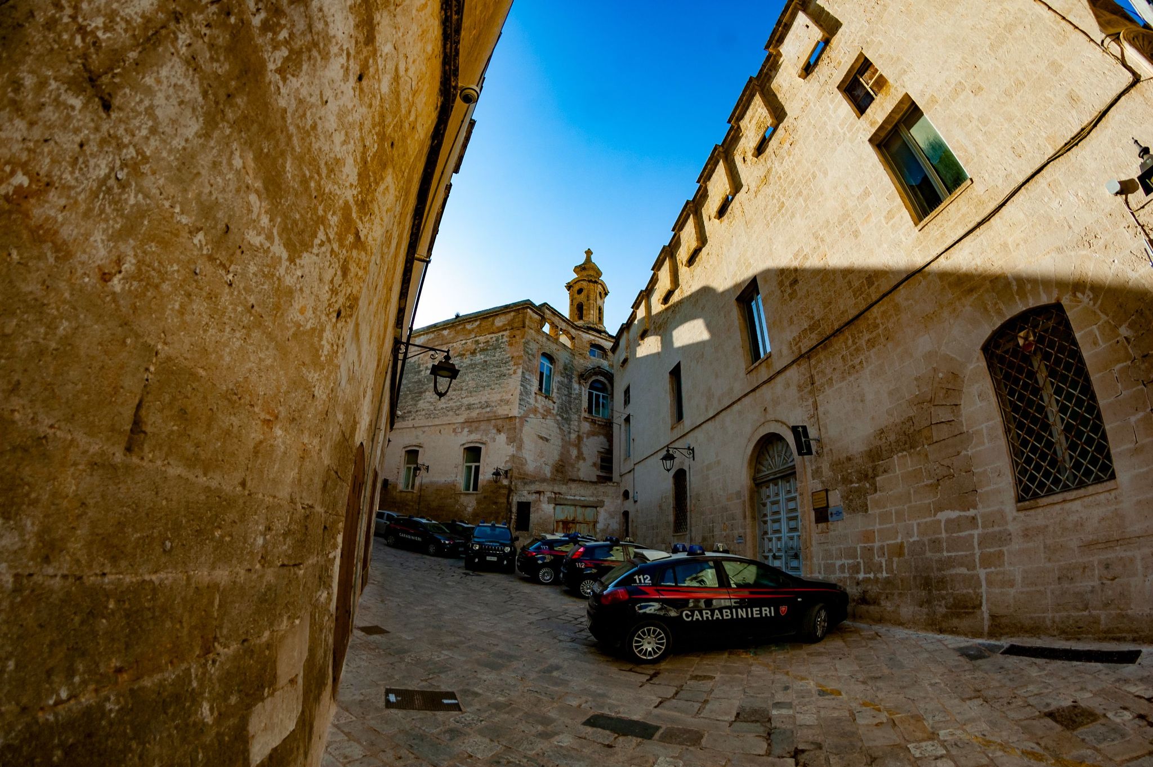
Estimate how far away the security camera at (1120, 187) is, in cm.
487.5
